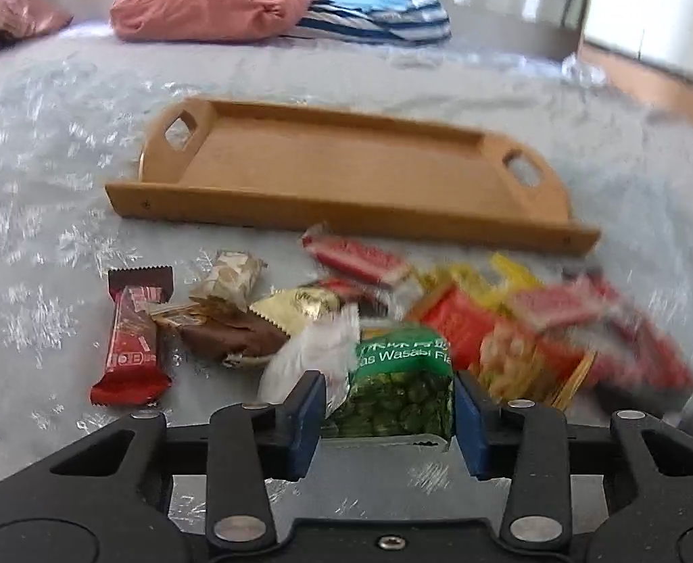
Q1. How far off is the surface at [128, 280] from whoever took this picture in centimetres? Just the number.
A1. 25.6

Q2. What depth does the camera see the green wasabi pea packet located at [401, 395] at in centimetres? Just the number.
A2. 14.5

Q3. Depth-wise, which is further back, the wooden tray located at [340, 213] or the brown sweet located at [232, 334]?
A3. wooden tray

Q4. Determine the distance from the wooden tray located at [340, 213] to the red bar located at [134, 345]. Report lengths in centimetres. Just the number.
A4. 17.6

